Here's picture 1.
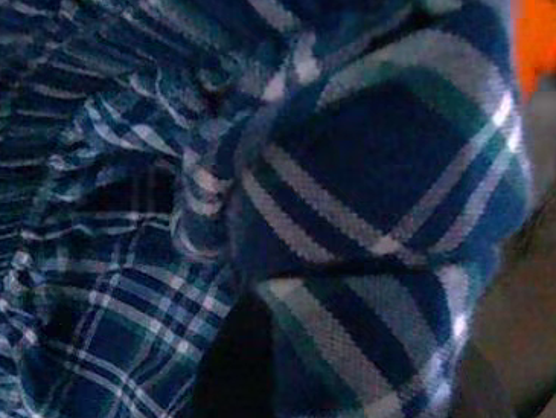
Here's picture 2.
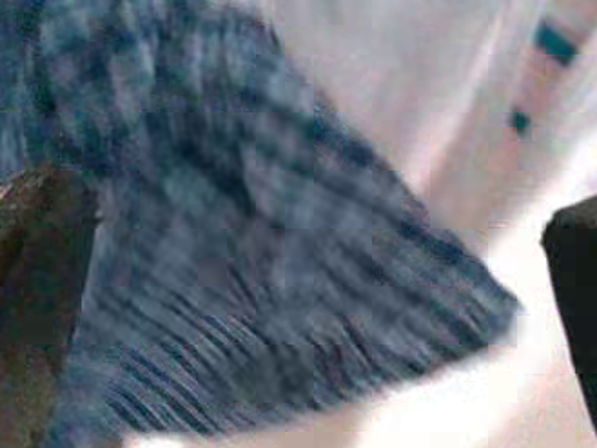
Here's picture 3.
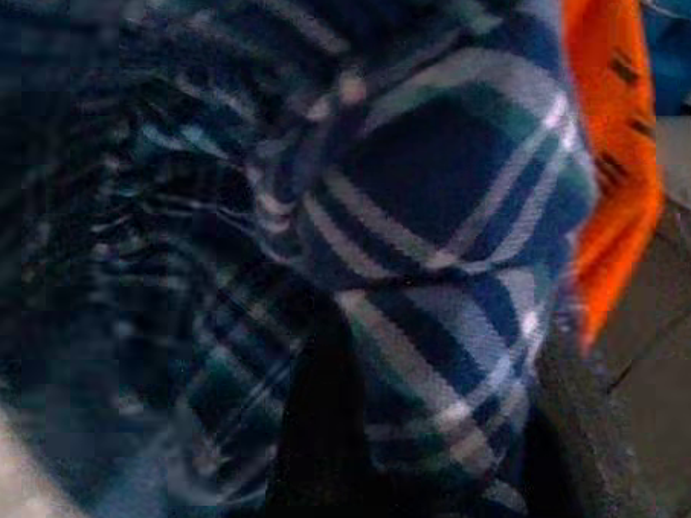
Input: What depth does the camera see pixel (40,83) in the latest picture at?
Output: 9.9 cm
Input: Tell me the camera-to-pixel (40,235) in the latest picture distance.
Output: 12.4 cm
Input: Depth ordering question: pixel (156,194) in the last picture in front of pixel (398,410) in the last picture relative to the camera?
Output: No
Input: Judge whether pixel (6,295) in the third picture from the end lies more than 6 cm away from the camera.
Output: Yes
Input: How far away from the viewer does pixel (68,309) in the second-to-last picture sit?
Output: 9.3 cm
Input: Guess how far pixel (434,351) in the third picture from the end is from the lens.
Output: 5.8 cm
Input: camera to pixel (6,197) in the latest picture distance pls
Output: 11.4 cm
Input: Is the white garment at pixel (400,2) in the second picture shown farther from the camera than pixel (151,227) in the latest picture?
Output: Yes
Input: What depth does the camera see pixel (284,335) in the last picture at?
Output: 12.5 cm
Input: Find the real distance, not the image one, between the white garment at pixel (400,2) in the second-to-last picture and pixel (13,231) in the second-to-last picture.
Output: 26.5 cm
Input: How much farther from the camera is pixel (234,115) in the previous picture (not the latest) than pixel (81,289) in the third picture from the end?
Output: 10.8 cm
